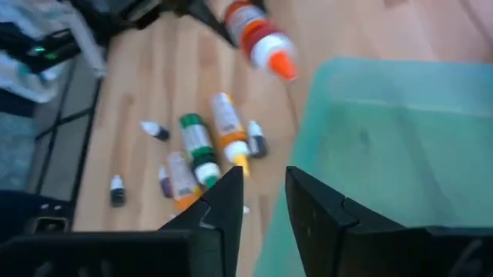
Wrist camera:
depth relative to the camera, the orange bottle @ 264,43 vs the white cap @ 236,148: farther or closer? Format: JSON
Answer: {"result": "closer"}
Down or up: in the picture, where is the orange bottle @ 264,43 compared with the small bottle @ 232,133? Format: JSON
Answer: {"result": "up"}
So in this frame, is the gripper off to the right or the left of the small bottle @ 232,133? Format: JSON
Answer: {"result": "right"}
